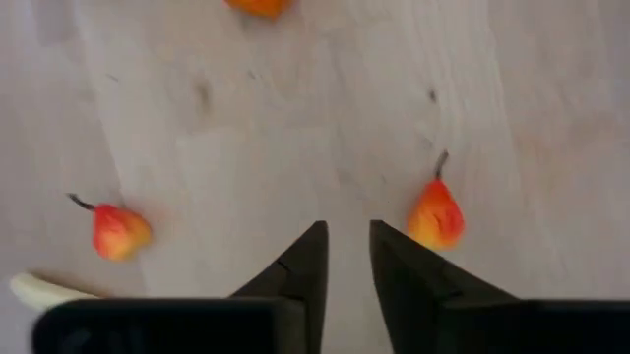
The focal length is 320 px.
- how far left-right is the dark stem at <80, 202> relative to the hand
Answer in centimetres. Answer in JSON. Count left as positive.
- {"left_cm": 17.1}
